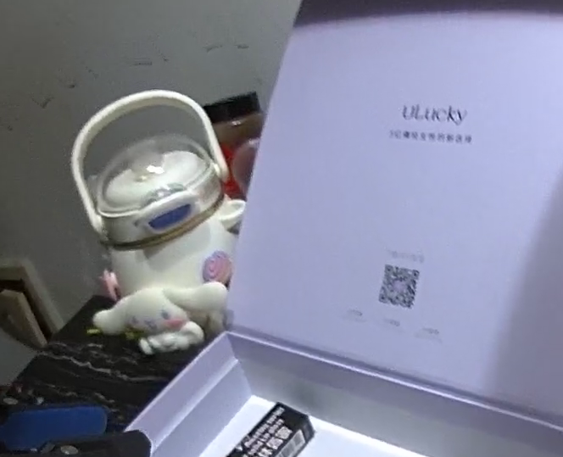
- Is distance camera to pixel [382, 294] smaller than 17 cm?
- No
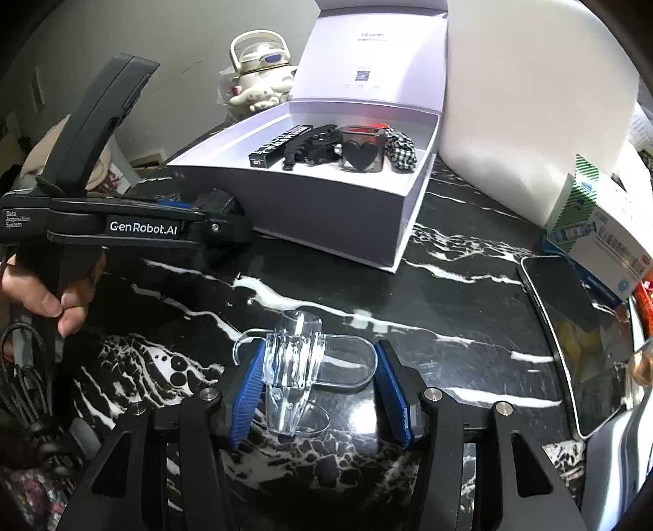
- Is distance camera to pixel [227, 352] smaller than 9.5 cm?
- No
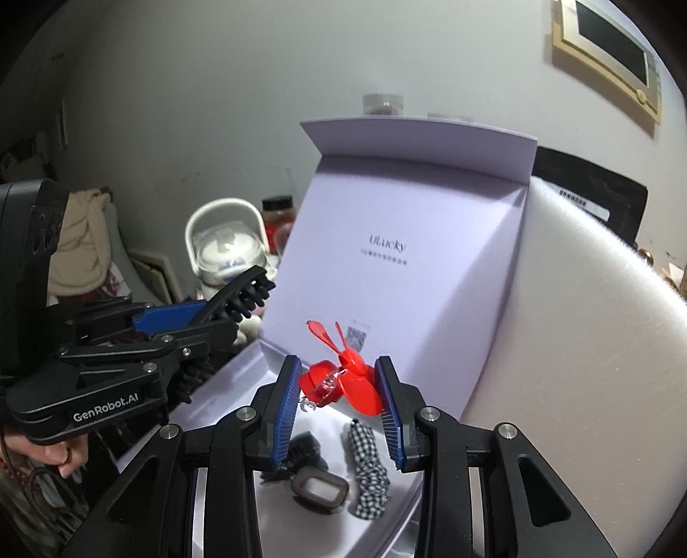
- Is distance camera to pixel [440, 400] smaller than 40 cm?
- Yes
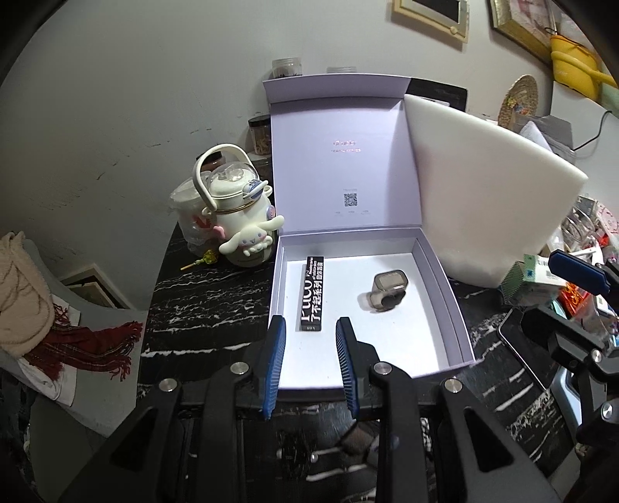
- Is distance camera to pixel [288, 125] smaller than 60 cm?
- Yes
